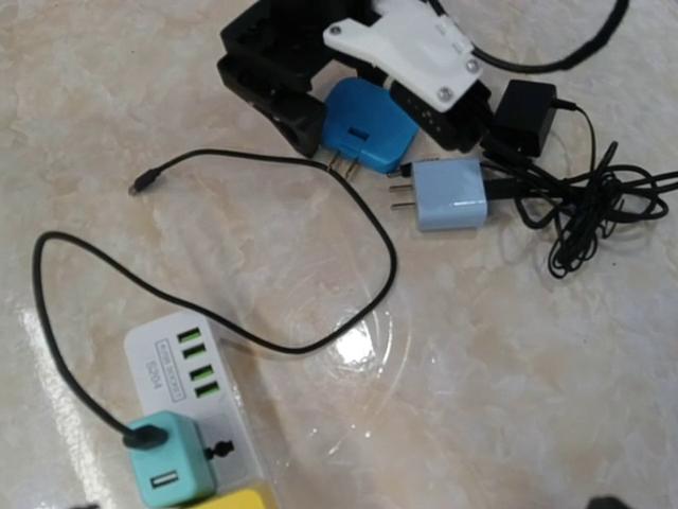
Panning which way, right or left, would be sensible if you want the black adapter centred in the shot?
right
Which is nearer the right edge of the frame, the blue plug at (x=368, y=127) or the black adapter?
the black adapter
